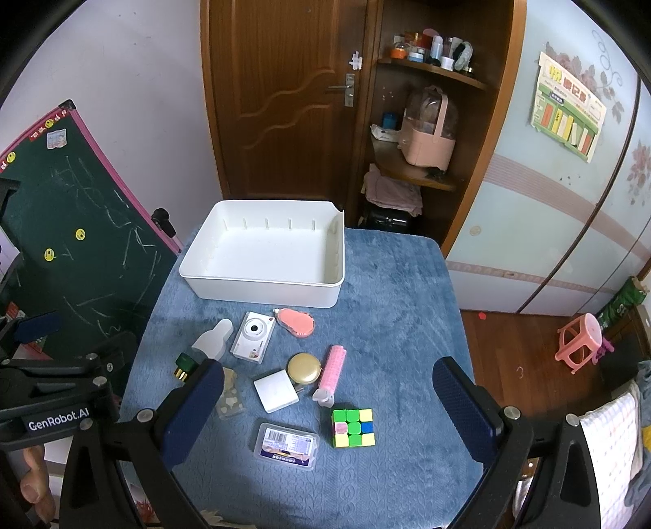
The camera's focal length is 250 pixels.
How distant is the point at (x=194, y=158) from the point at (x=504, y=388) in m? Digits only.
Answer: 2.04
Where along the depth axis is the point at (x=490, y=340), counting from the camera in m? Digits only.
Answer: 1.18
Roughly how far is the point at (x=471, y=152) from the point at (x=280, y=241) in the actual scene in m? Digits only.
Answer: 0.67
